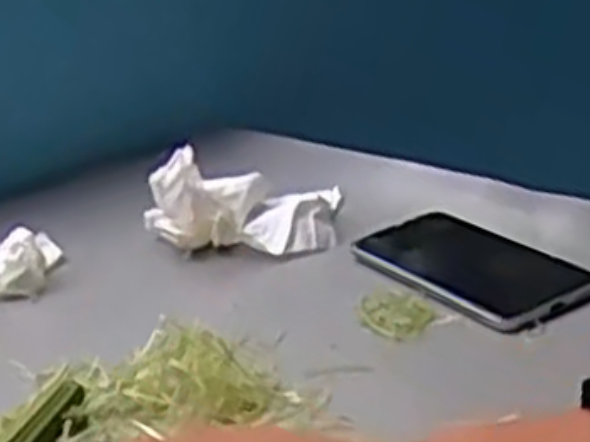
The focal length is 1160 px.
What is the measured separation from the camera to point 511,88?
186.3cm

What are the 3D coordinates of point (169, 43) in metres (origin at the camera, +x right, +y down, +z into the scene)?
(-0.175, -0.248, 1.646)

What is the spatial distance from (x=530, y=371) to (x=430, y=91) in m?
1.350

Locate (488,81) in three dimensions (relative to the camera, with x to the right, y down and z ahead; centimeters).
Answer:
(30.8, -22.2, 185.8)

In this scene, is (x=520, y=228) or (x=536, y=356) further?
(x=520, y=228)

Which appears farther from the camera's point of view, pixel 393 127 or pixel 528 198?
pixel 393 127

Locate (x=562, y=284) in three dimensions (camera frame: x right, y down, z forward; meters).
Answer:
(0.150, 0.035, 0.648)

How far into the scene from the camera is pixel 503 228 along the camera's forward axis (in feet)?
2.417

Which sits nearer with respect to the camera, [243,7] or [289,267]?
[289,267]

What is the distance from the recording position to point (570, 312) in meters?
0.625

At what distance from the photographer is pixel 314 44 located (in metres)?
1.790

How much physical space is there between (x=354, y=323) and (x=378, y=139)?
135.8cm

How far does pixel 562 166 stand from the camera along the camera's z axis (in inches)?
74.76

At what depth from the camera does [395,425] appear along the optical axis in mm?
550

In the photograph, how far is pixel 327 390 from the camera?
1.912 feet

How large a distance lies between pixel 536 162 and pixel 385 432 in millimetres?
1458

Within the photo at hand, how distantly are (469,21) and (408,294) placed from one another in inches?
45.36

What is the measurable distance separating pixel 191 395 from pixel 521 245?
24.1cm

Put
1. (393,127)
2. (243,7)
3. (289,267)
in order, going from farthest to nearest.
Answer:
(393,127) > (243,7) > (289,267)

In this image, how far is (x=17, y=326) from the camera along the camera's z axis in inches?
28.69

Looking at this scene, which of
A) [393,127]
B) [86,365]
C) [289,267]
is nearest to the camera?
[86,365]

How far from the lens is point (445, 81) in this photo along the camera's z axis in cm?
187.6

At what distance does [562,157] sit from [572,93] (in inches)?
5.47
